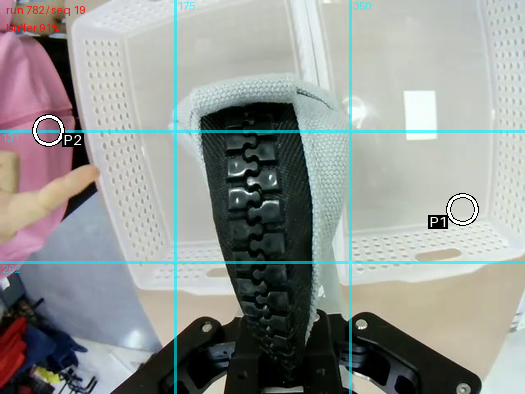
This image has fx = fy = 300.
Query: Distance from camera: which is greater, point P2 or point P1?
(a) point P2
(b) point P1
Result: a
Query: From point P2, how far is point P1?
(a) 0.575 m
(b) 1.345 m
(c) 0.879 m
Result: a
